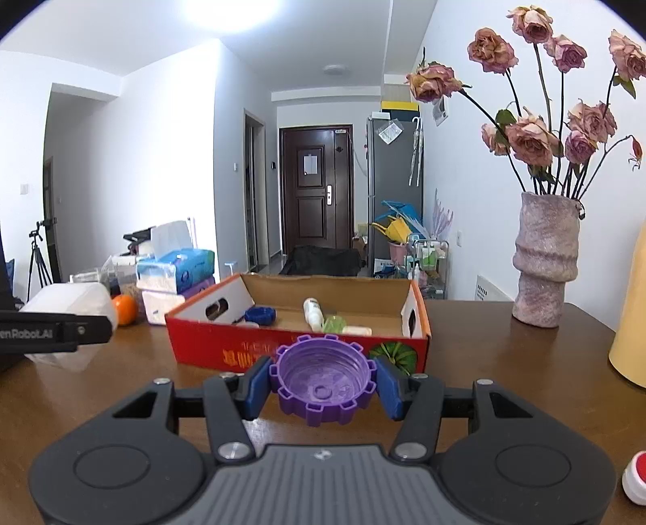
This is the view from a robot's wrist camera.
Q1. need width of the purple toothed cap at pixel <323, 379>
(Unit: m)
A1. 0.043m.

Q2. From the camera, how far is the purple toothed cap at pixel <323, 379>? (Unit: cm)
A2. 13.4cm.

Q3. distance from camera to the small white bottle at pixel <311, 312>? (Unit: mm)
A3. 485mm.

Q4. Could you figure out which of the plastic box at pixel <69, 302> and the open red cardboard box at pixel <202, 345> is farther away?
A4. The open red cardboard box.

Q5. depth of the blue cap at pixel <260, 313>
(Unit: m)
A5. 0.514m.

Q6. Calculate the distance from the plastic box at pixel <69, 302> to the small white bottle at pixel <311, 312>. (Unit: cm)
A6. 37.5cm.

